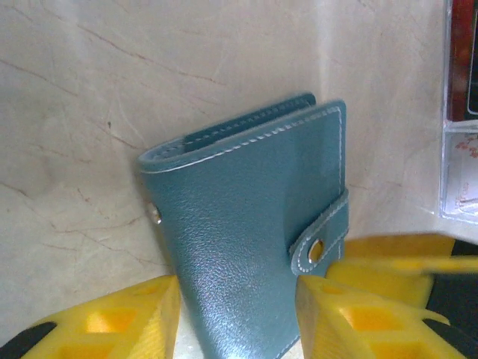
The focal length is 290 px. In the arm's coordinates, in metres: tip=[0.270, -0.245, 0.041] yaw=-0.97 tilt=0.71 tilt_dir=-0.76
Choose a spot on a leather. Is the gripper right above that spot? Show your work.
Leather: pixel (236, 187)
Going straight down, the gripper lands at: (228, 284)
Offset right in the image: about 0.003 m
Offset up in the image: about 0.034 m
Image right, in the arm's axes = (cos(yaw), sin(yaw)) = (cos(-0.97), sin(-0.97)) = (0.565, -0.825)
Image up, in the arm's axes = (-sin(yaw), cos(yaw)) = (0.825, 0.565)
Move = offset right * image right + offset up * image up = 0.003 * (0.565, -0.825) + 0.034 * (0.825, 0.565) = (0.030, 0.017) m
Target = tip + move = (0.270, -0.245) + (0.030, 0.017) = (0.300, -0.228) m
Length of the move = sqrt(0.030^2 + 0.017^2) = 0.034 m
Lined up (within 0.02 m)? 0.034 >= 0.02, so no
